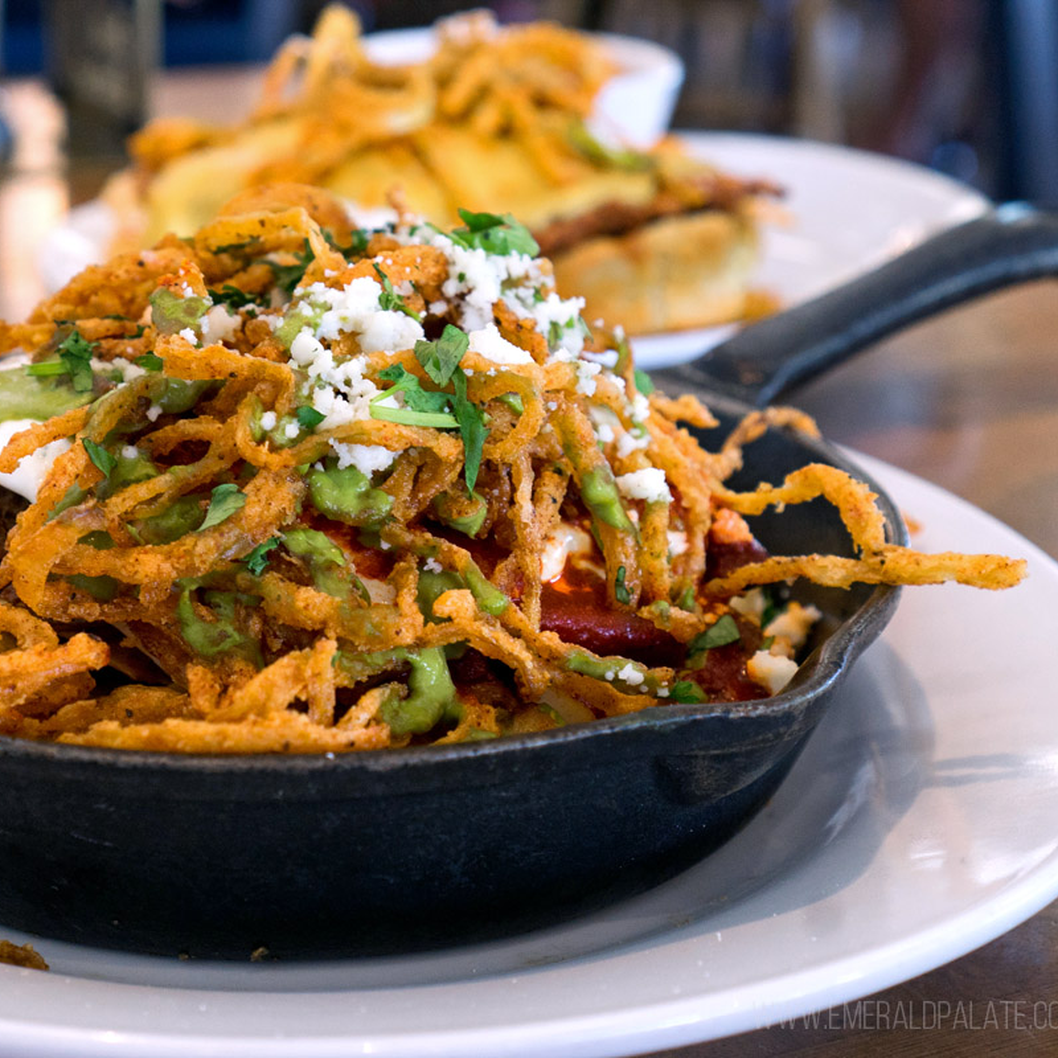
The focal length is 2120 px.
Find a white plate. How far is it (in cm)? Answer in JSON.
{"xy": [788, 259], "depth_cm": 61.9}
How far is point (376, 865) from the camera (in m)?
0.26
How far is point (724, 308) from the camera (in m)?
0.56
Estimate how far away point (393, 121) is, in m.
0.56
